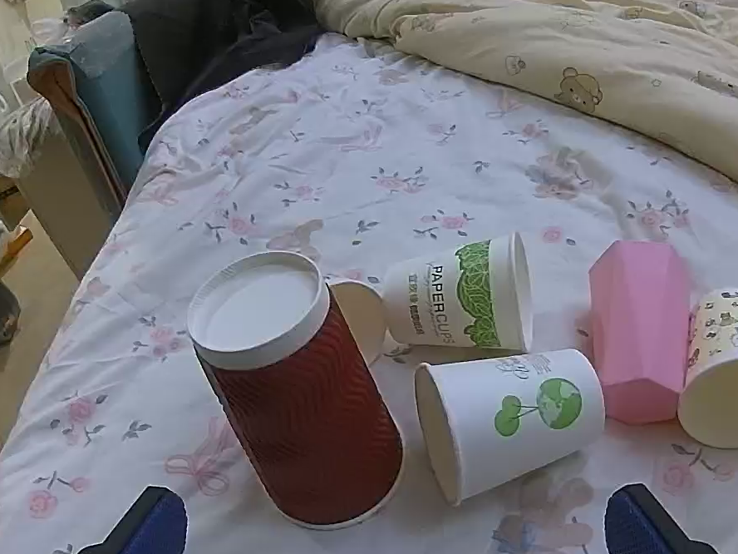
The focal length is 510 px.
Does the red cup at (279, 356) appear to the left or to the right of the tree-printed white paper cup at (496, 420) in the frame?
left
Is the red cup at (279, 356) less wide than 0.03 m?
no
